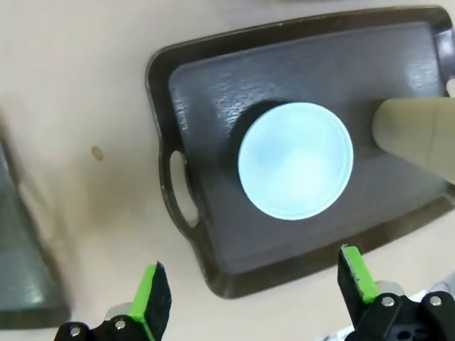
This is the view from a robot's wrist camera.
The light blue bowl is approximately 13.5cm in width.
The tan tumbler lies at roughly 23.1cm from the camera.
